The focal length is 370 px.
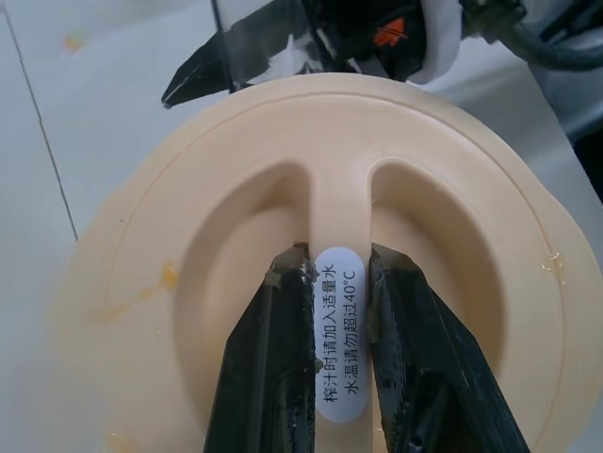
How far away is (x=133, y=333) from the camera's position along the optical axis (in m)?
0.092

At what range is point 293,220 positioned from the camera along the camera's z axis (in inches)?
4.38

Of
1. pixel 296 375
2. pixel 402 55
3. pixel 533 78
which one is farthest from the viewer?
pixel 533 78

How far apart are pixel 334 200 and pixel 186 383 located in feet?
0.201

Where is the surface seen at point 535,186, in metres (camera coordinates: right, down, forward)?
(0.065, -0.012, 0.102)

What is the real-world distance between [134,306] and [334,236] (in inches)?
2.12

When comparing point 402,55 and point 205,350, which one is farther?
point 402,55

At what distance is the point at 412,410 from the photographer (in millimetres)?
63

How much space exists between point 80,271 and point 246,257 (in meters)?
0.044

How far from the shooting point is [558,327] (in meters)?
0.094

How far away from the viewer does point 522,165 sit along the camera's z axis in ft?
0.342

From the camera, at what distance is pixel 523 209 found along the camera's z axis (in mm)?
101

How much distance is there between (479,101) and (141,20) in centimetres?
27.5

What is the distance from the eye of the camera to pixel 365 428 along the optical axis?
0.084 metres

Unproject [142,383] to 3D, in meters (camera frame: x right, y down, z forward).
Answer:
(-0.039, 0.038, 0.090)

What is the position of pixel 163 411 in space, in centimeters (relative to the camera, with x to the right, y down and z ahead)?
(-3.4, 4.6, 9.1)

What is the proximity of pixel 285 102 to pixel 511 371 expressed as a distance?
95mm

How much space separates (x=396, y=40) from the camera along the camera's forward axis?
138 mm

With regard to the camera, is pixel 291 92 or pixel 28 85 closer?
pixel 291 92

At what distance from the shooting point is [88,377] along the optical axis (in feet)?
0.298

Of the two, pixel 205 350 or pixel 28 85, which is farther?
pixel 28 85

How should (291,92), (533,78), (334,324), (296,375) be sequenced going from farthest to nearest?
(533,78) → (291,92) → (334,324) → (296,375)

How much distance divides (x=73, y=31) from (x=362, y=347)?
352mm
